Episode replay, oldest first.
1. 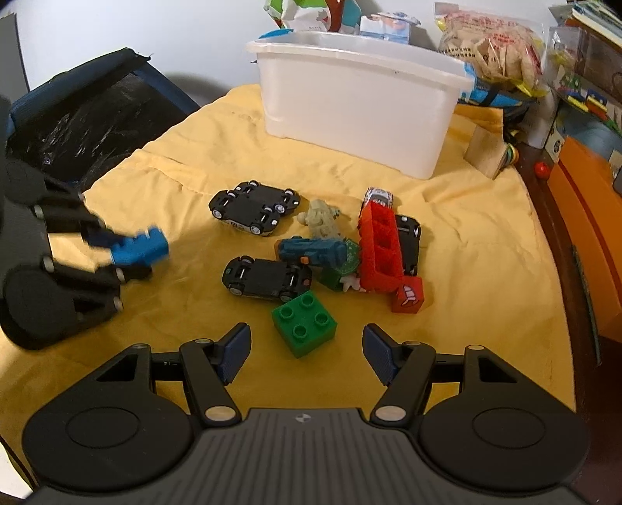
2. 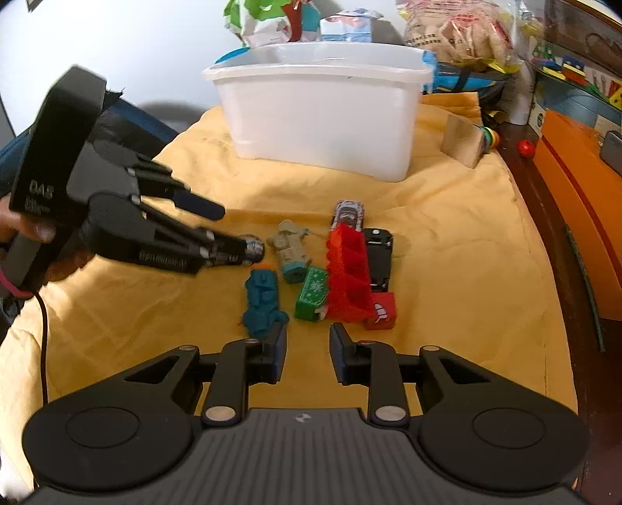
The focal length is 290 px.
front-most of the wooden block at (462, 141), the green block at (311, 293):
the green block
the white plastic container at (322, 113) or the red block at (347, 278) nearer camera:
the red block
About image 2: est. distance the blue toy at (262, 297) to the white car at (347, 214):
11 cm
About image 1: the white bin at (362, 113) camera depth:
29 cm
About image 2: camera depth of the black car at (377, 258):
22 cm
